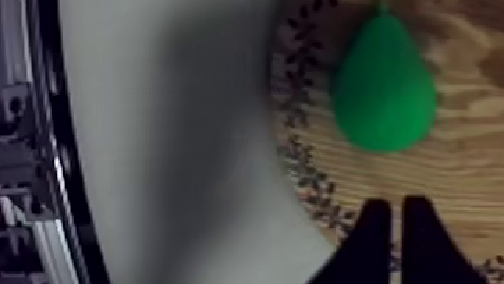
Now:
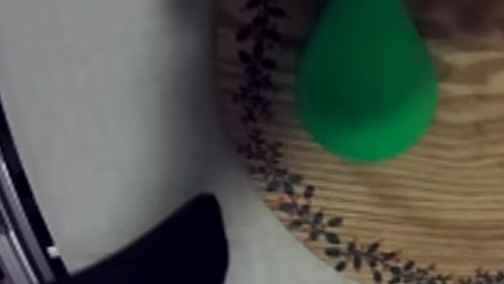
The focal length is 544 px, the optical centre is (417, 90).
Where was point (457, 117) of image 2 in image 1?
[445, 134]
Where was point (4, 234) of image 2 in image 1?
[52, 220]
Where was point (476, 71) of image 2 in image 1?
[460, 99]
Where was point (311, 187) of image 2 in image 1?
[332, 184]
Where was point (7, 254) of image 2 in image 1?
[50, 240]
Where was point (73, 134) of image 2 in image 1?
[134, 133]
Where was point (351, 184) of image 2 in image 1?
[363, 184]
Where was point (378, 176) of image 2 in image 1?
[383, 178]
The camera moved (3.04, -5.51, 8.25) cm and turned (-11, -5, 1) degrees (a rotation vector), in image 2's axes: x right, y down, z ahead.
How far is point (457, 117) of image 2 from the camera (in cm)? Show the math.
Same point in image 1: (445, 134)
Lens distortion: small
Without the rotation = (445, 134) rotated by (11, 5, -1) degrees = (493, 28)
Shift in y = 28 - 117 = -89 px
Pixels from centre = 28 - 90 = -62 px
Depth = (focal length * move down - pixels from centre * move ahead) / shift = (544 * (-5.51) - (-62) * 8.25) / (-89) = (-2997.44 - (-511.5)) / (-89) = -2485.94 / (-89) = 27.9 cm
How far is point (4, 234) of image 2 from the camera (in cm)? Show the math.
Same point in image 1: (52, 220)
Lens distortion: too large to triangulate
Depth ~ 24.9 cm
